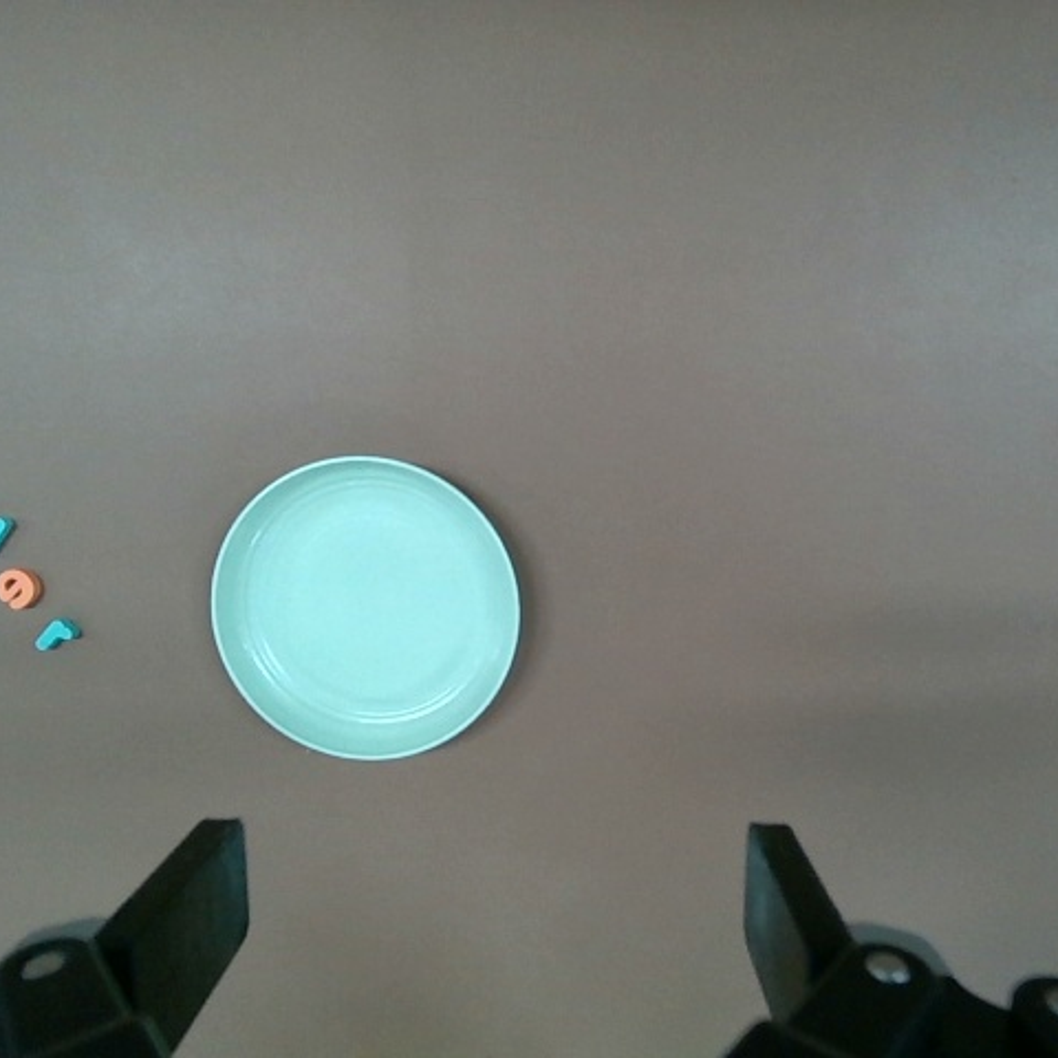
More than 10cm wide: is that true of the plate? Yes or no? yes
Need depth of the plate from the camera. 56.4cm
